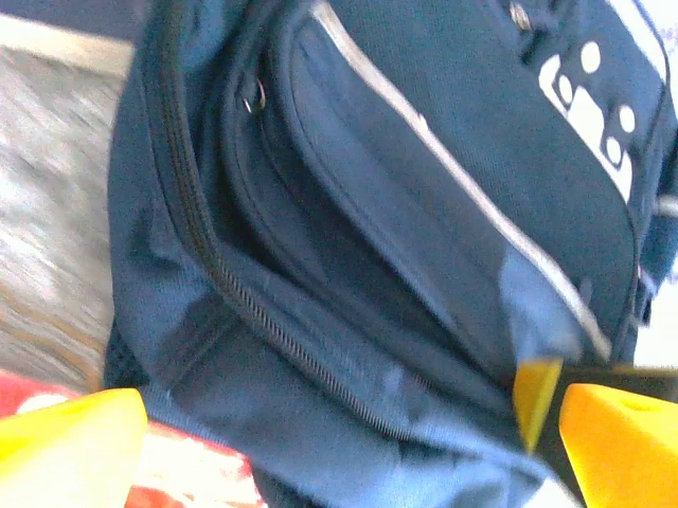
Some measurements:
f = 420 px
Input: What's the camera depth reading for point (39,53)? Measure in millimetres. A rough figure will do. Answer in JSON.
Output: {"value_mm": 146}
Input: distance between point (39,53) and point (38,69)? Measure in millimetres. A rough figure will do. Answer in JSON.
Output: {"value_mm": 6}
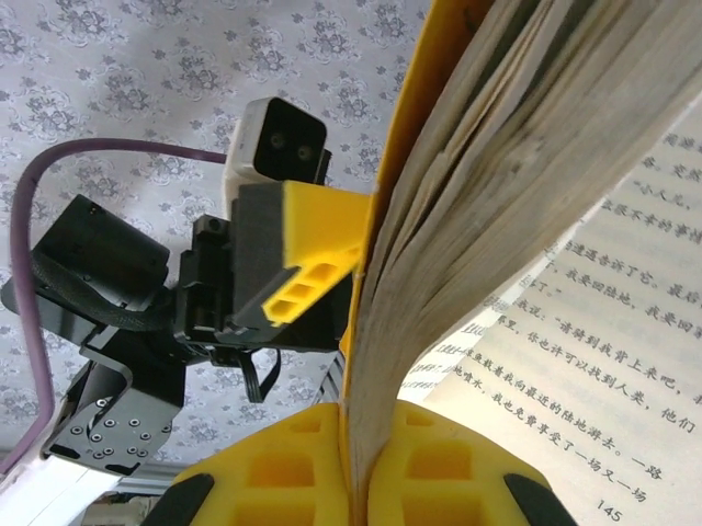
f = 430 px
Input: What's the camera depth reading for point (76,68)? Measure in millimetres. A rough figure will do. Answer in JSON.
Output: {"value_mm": 482}
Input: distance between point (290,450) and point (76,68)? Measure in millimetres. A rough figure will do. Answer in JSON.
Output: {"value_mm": 569}
